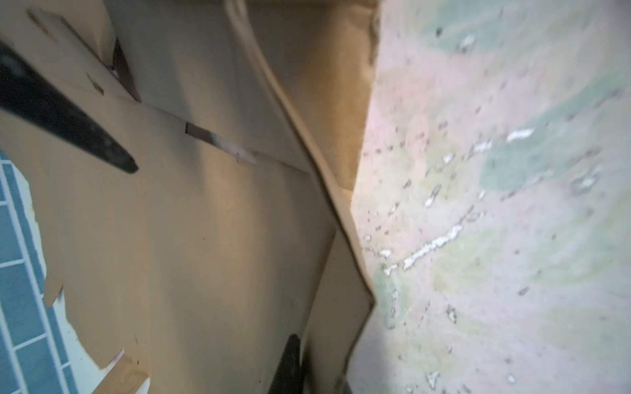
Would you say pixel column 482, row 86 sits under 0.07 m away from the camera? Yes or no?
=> no
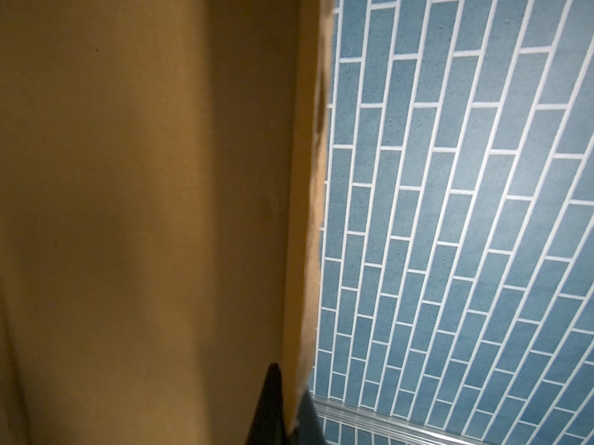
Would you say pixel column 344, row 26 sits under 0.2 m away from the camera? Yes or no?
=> no
